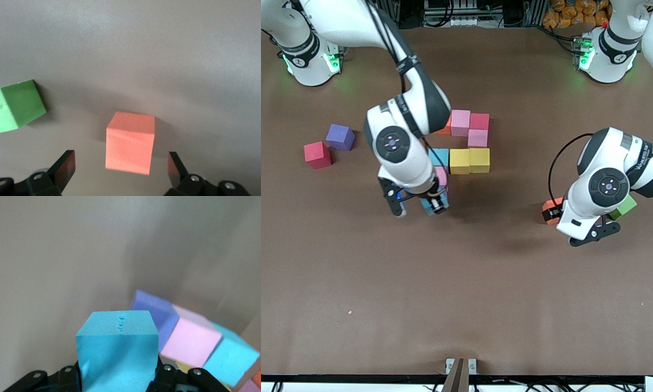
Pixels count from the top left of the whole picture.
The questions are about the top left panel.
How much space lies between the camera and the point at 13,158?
30.5 centimetres

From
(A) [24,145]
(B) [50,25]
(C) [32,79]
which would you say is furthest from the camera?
(A) [24,145]

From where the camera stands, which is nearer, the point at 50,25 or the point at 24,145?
the point at 50,25

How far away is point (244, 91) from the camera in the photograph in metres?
0.218

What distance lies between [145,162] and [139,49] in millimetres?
151

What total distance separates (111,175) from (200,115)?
187mm

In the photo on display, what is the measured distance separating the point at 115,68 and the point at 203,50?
123 millimetres

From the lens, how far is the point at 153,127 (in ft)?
0.683

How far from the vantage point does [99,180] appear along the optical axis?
294 millimetres

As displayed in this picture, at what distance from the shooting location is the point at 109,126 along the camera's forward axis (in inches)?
7.83

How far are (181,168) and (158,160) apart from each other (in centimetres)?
15.6

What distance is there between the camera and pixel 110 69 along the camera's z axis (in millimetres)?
233

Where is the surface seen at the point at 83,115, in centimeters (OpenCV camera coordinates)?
(-8.0, 2.6, 26.0)

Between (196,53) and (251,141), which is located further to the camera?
(251,141)

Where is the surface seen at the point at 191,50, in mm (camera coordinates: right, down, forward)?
(80, -66, 212)

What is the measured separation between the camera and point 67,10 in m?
0.217

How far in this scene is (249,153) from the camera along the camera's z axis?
24.2 centimetres
